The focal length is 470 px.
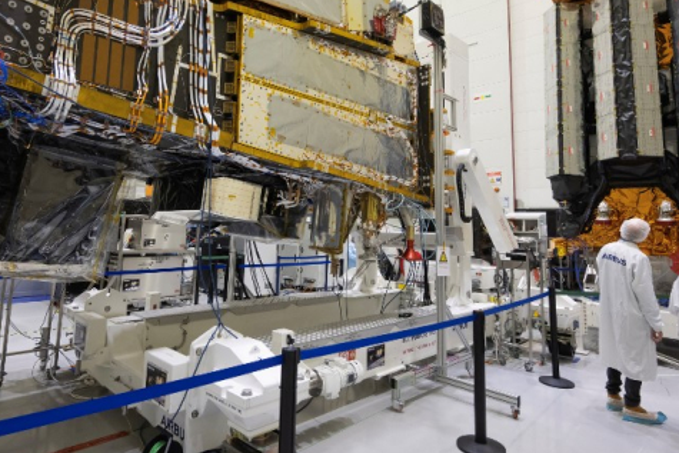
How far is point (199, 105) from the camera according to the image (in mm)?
2778

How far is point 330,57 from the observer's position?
3.54 m

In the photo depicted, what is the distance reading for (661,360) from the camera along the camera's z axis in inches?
236

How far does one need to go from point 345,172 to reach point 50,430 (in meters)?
2.84

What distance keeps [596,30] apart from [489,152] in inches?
143

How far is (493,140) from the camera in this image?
9.37 m

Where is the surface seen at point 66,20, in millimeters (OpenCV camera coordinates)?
(-1435, -1079, 2233)

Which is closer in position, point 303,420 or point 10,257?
point 10,257

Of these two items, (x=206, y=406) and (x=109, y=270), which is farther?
(x=109, y=270)

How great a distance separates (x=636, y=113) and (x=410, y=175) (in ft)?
10.3

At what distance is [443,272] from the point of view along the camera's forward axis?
429 cm

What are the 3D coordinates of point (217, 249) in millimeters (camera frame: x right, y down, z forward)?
(-2181, 381, 8200)

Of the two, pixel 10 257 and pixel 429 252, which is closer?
pixel 10 257

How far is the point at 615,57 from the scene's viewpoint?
575cm

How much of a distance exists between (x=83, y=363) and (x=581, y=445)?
3.80 meters

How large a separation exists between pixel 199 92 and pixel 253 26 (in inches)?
25.5

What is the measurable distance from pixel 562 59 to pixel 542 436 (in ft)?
15.3

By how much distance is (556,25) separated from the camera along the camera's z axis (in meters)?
6.27

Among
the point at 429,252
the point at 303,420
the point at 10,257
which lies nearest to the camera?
the point at 10,257

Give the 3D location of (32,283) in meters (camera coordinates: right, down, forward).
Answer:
(-6.00, 1.10, 8.73)

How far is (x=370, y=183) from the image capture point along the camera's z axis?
12.7ft

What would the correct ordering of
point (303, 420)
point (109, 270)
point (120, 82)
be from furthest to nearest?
1. point (109, 270)
2. point (303, 420)
3. point (120, 82)

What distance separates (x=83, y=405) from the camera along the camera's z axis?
1528 millimetres
